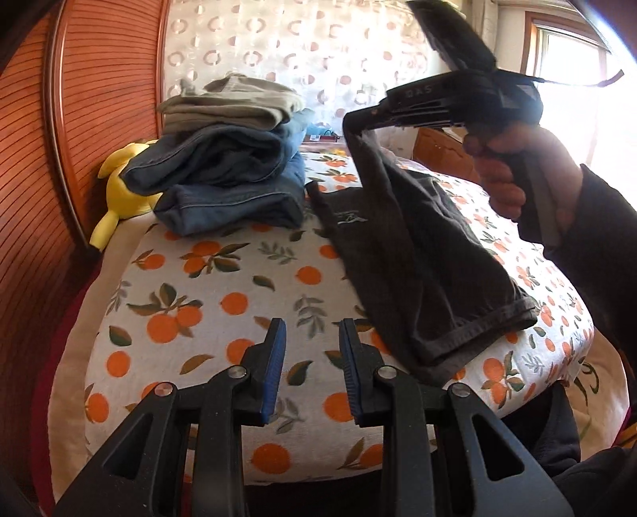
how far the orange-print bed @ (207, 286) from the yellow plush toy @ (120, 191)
The distance separating the orange-print bed @ (207, 286) and the yellow plush toy @ (120, 191) is roughly 54.7 cm.
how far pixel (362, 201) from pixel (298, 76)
The distance separating pixel (362, 201) and pixel (298, 76) is roughly 188.1 cm.
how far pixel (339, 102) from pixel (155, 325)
The distance separating pixel (339, 102) and pixel (155, 325) is roughly 215.1 cm.
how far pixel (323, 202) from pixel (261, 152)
The distance separating pixel (323, 202) and pixel (261, 152) is roughly 10.0 cm.
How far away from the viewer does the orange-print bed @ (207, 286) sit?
Judging by eye, the orange-print bed @ (207, 286) is 18.2 cm from the camera.
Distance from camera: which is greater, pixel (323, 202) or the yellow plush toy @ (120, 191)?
Of the pair pixel (323, 202) and the yellow plush toy @ (120, 191), the one farther out is the yellow plush toy @ (120, 191).
